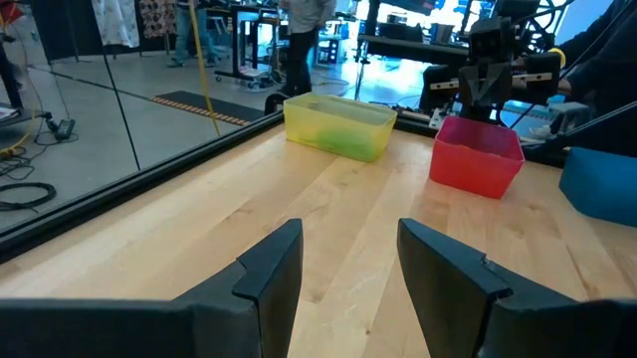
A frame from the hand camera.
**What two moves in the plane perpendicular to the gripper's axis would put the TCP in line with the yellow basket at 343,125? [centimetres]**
Right 2.6 cm / down 3.9 cm.

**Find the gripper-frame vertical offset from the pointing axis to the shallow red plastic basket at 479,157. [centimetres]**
Down 7.0 cm.

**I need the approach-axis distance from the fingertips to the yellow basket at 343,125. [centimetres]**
43.8 cm.

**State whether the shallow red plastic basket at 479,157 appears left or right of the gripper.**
Right.

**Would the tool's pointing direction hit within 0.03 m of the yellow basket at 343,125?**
Nope.

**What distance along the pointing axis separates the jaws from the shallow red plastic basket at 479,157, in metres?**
0.356 m.

